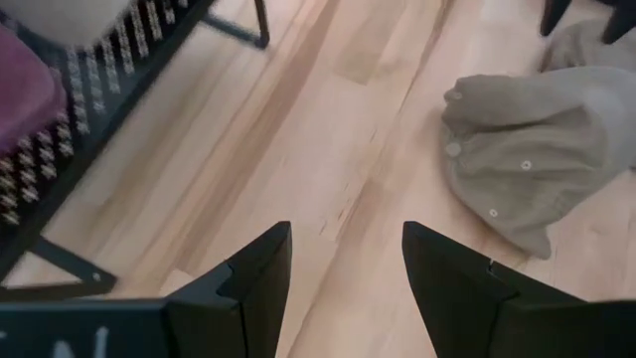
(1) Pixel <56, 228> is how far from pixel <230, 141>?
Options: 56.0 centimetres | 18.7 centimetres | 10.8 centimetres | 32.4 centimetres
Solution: 18.7 centimetres
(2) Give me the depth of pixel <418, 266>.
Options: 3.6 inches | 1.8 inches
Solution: 3.6 inches
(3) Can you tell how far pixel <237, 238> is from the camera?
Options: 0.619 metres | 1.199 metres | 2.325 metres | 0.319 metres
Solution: 0.319 metres
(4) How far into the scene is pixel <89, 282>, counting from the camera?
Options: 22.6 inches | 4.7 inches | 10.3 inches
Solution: 10.3 inches
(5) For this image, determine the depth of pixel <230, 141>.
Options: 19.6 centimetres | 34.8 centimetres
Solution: 34.8 centimetres
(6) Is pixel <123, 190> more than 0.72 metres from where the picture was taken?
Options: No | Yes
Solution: No
